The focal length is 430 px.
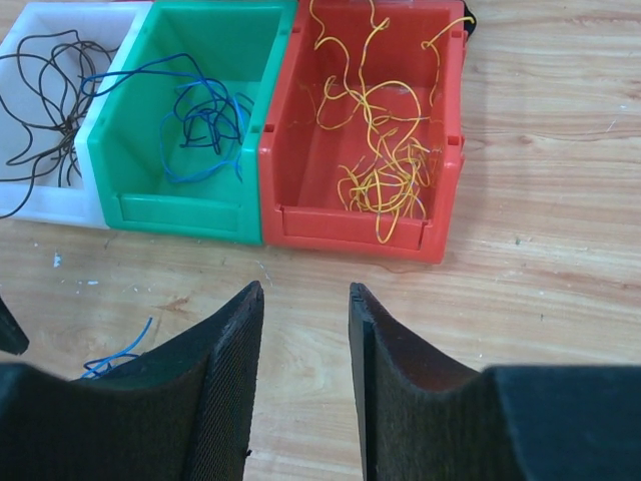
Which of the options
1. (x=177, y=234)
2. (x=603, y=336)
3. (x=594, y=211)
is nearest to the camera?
(x=603, y=336)

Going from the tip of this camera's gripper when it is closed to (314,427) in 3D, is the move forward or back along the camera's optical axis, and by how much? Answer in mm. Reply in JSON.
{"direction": "forward", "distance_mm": 120}

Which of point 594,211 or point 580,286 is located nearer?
point 580,286

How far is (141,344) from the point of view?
308 millimetres

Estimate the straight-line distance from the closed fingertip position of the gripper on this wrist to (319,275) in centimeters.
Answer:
16.3

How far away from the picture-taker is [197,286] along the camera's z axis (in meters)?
0.321

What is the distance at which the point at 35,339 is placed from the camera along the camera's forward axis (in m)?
0.322

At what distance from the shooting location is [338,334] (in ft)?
0.957

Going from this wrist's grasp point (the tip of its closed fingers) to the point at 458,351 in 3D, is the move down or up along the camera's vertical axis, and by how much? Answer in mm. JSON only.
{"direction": "down", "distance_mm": 53}

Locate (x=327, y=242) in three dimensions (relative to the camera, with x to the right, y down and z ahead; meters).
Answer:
(0.004, 0.001, 0.283)

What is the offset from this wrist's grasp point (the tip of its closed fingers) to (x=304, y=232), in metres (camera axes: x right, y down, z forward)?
(-0.006, -0.024, 0.136)

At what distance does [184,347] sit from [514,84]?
1.193 feet

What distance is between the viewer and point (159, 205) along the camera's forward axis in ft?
0.995

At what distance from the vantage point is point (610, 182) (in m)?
0.310

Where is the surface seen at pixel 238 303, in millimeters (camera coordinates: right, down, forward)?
(-23, 18, 121)

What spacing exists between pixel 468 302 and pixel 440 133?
113mm

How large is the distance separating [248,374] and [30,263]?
32.4cm

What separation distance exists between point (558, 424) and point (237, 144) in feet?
1.187

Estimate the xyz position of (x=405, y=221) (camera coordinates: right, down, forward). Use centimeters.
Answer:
(5.3, -1.2, 26.8)

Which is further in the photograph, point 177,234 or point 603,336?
point 177,234

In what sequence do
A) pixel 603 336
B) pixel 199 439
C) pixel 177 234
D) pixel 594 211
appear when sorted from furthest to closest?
pixel 177 234
pixel 594 211
pixel 603 336
pixel 199 439

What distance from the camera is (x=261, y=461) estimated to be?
0.871ft

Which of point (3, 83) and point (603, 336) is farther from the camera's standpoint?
point (3, 83)

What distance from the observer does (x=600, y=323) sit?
27.1cm

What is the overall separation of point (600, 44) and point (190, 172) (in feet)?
1.205

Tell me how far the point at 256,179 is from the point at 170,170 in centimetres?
12.6

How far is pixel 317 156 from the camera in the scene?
0.346 meters
